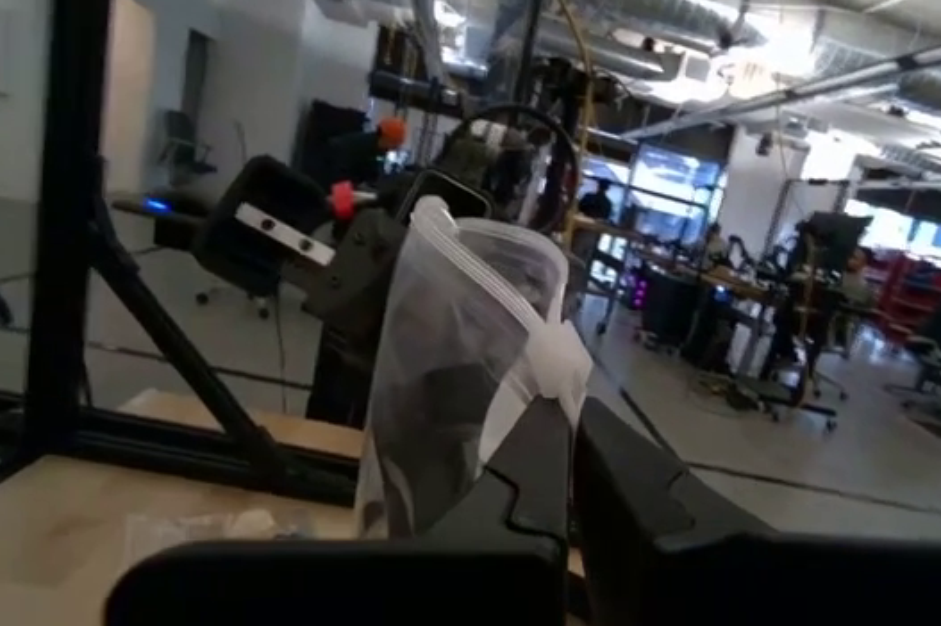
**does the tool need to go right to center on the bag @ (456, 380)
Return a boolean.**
False

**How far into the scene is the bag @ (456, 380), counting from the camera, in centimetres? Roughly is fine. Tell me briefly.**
It's 14 centimetres away.

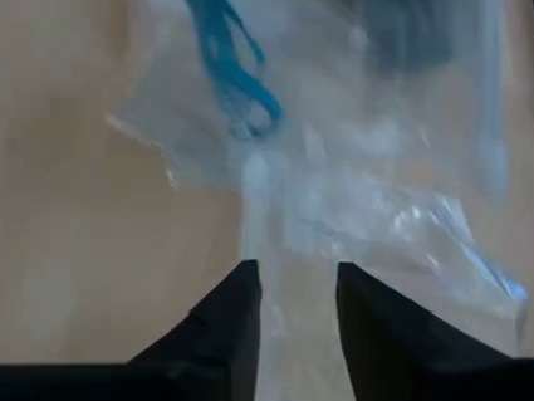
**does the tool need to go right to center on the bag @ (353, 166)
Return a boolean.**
True

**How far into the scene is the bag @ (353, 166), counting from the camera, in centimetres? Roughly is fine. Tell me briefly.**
It's 26 centimetres away.

